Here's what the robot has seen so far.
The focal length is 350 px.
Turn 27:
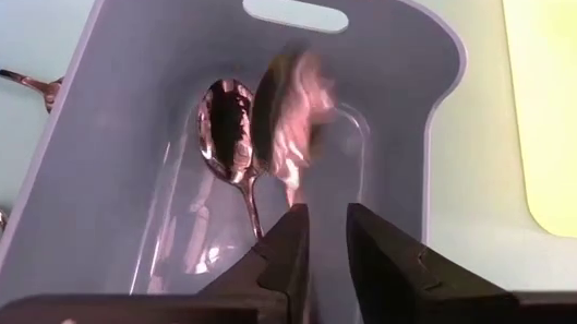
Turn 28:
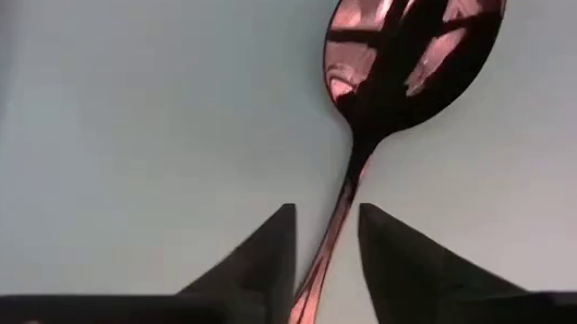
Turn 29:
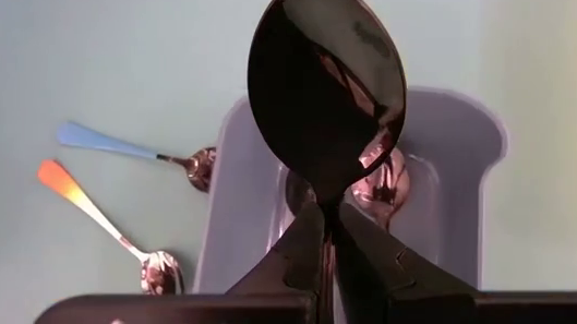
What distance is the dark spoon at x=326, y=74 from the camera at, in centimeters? 9.4
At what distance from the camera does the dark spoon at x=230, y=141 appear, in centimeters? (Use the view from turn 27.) 18.1
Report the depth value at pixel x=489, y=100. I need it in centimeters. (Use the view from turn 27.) 22.9
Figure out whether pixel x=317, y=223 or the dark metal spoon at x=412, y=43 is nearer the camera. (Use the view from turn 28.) dark metal spoon at x=412, y=43
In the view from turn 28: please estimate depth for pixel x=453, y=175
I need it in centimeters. 11.3
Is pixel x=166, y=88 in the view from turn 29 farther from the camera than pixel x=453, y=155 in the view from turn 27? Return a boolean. True
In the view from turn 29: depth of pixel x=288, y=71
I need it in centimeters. 9.5
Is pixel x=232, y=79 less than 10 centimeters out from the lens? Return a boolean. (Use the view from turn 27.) False
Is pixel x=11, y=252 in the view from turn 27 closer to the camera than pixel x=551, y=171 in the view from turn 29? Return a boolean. True
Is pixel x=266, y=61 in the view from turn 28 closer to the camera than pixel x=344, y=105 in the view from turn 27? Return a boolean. True
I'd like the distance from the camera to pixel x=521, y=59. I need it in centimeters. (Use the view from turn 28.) 9.3
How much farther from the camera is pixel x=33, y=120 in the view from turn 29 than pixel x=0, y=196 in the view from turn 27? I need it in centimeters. 12.7
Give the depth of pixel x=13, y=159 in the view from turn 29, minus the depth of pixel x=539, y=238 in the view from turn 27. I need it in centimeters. 9.8
